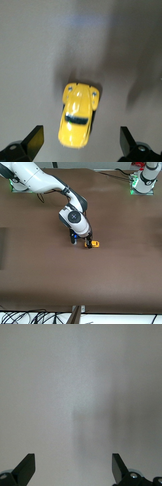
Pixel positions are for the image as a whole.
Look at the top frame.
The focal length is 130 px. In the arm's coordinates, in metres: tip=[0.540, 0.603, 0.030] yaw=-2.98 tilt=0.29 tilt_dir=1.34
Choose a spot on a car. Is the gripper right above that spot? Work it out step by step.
Car: at (76, 114)
Spot straight below the gripper: (82, 129)
Gap right in the image: about -0.007 m
Gap up in the image: about 0.020 m
Image right, in the arm's axes = (cos(yaw), sin(yaw)) = (cos(-2.98), sin(-2.98)) = (-0.987, -0.161)
Image up, in the arm's axes = (-sin(yaw), cos(yaw)) = (0.161, -0.987)
Move = gap right * image right + gap up * image up = -0.007 * (-0.987, -0.161) + 0.020 * (0.161, -0.987) = (0.010, -0.019) m
New position = tip + move = (0.540, 0.603) + (0.010, -0.019) = (0.550, 0.584) m
Distance to move = sqrt(0.010^2 + (-0.019)^2) = 0.021 m
Lined up (within 0.02 m)? 0.021 >= 0.02, so no
